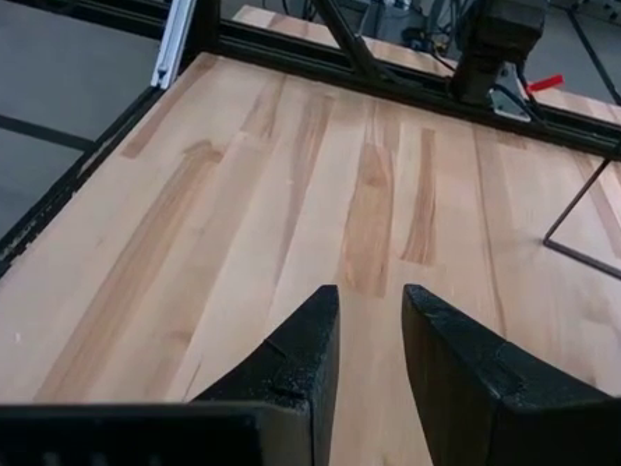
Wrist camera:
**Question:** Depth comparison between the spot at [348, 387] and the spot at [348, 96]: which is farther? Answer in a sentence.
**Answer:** The spot at [348, 96] is farther.

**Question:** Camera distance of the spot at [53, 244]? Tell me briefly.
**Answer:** Close to 35.4 centimeters.

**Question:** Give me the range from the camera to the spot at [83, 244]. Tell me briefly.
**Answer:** 35.9 centimeters or so.

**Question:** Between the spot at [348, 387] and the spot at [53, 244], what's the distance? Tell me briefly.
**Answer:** roughly 24.5 centimeters

